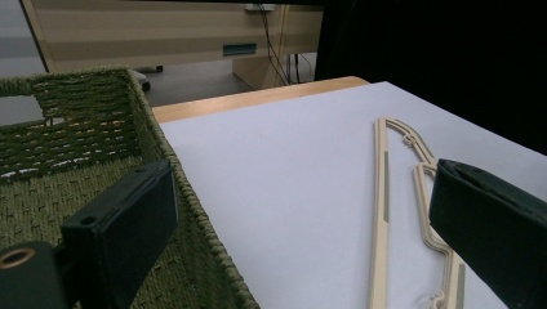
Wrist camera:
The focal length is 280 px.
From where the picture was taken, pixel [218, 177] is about 36.0 centimeters away.
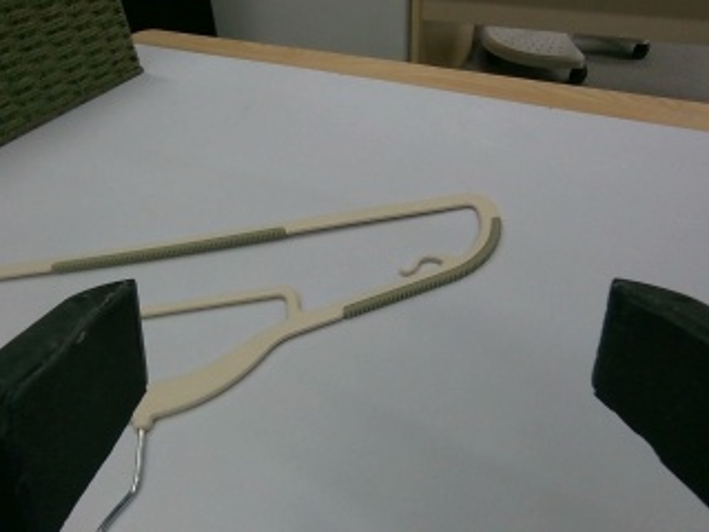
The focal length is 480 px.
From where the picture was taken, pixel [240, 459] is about 20.0 centimeters away.
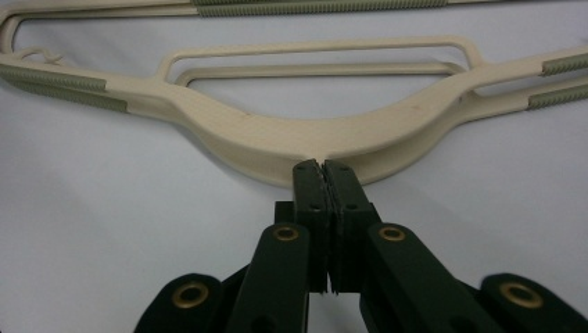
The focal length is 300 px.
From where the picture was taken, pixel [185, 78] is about 16.5 centimeters away.
